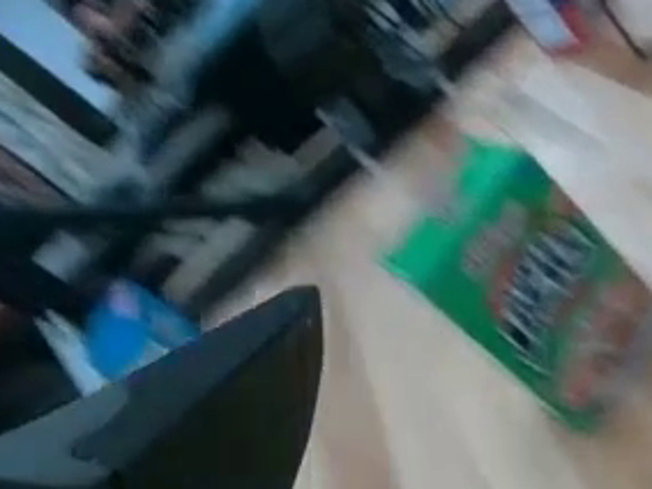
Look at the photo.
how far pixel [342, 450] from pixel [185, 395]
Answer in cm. My estimate is 41.9 cm.
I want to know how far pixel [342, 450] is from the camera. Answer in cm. Somewhere near 47.8 cm.
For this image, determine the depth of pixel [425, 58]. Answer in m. Somewhere near 0.754 m.
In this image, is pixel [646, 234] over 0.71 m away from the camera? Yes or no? no
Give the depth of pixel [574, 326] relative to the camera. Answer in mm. About 317 mm from the camera.
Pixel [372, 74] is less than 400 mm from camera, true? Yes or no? no
